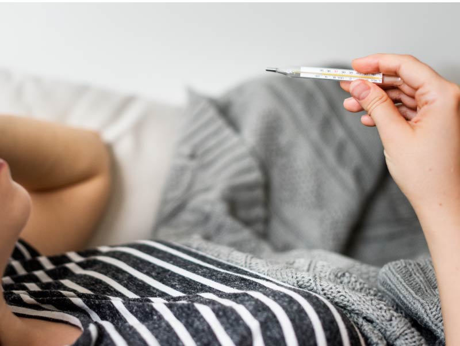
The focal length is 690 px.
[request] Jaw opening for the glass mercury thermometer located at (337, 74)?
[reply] Roughly 1.0 cm.
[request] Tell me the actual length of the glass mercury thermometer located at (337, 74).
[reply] Roughly 12.0 cm.
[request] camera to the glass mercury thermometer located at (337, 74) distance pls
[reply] Roughly 59.9 cm.
